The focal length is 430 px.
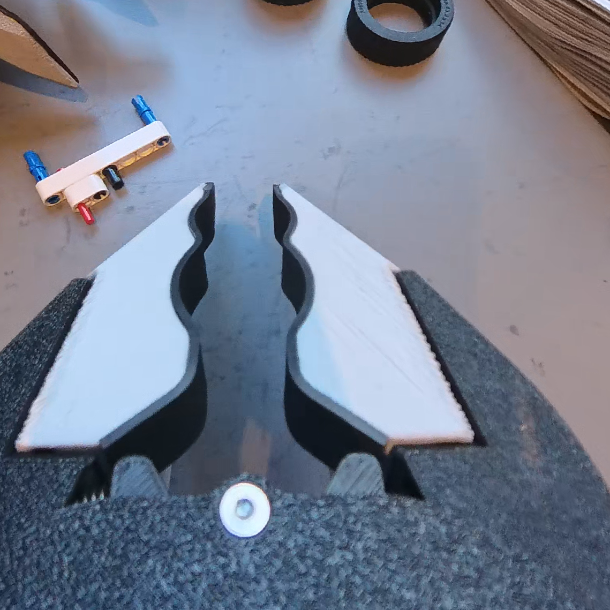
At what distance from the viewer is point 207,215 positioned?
11.8cm

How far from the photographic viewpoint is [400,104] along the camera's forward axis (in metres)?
0.18

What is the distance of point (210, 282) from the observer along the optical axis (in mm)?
156

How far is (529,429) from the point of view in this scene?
7.4 centimetres

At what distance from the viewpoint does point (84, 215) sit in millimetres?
148

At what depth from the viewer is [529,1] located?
6.95 inches

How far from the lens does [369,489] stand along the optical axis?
64mm

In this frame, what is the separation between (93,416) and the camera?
0.217 ft

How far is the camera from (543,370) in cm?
16.6
